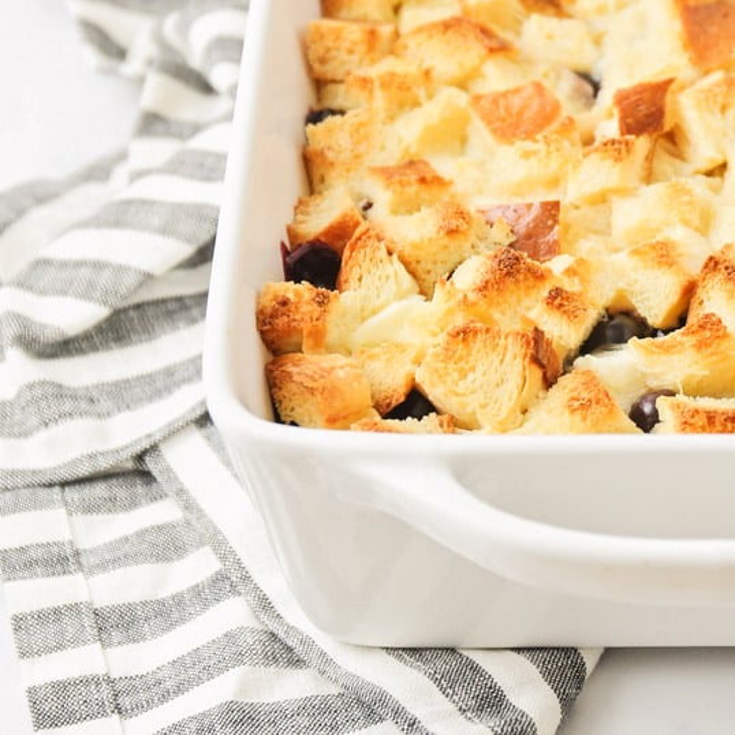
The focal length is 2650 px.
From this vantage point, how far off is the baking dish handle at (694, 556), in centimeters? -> The baking dish handle at (694, 556) sits about 55 cm away.
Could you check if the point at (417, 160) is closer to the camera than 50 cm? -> no
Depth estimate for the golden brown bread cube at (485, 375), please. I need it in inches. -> It's roughly 24 in from the lens.
